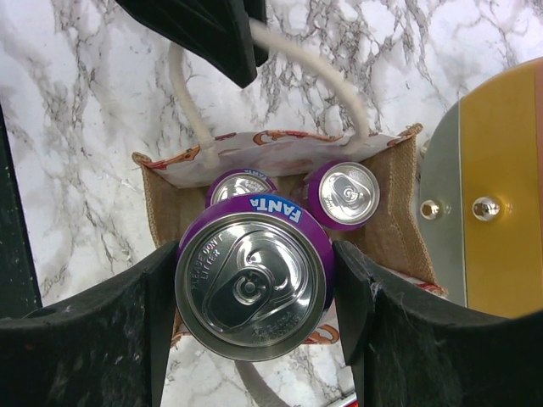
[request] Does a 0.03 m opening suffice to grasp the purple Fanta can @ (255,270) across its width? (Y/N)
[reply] N
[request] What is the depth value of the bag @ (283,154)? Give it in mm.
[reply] approx. 290 mm
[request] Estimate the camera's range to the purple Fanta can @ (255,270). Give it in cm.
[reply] approx. 11.8 cm
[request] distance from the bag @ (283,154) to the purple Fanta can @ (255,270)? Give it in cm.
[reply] approx. 18.6 cm
